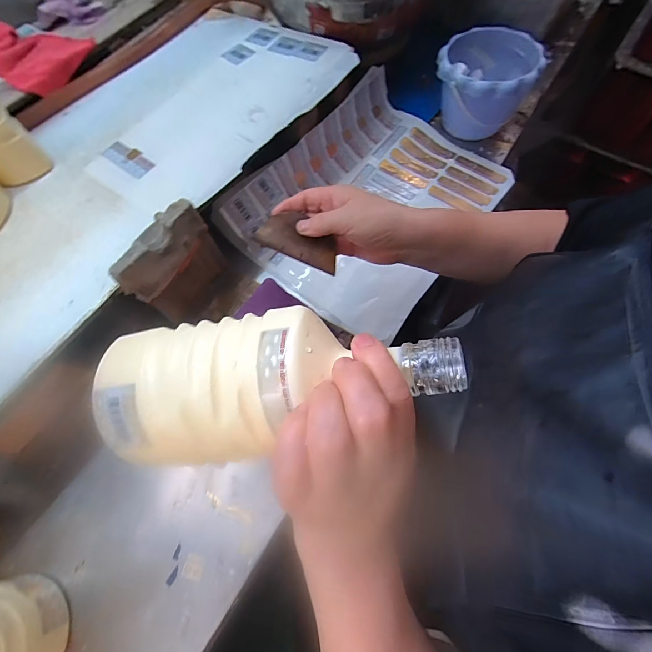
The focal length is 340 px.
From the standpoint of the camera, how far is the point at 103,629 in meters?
0.364

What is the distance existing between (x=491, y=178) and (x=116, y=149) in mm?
586

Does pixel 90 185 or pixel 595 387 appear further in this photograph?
pixel 90 185

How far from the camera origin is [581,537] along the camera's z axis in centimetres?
17.5

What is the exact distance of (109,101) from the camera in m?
0.524

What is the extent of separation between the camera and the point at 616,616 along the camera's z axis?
14.8cm

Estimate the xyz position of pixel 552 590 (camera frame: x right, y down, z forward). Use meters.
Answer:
(0.116, 0.136, 0.175)

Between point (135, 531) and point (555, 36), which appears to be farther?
point (555, 36)

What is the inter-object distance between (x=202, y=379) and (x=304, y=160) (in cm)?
44.5

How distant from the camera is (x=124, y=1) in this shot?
2.210 feet

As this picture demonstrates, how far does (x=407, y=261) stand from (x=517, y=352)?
15.5cm

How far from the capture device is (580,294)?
23.9cm

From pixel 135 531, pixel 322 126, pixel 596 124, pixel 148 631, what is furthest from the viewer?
pixel 596 124

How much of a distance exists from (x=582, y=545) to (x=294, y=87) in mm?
577

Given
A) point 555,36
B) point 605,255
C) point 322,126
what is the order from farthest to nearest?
point 555,36, point 322,126, point 605,255

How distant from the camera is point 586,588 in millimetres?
165

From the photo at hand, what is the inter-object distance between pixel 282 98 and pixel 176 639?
0.665 meters

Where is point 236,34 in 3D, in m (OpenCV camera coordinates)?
(-0.149, -0.487, 0.570)

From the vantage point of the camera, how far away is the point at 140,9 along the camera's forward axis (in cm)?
64.5

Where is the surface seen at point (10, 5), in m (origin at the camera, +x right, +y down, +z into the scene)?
(-0.584, -0.594, 0.632)

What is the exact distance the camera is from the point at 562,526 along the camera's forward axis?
184 millimetres

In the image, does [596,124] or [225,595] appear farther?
[596,124]

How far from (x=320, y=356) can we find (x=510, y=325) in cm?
17.3
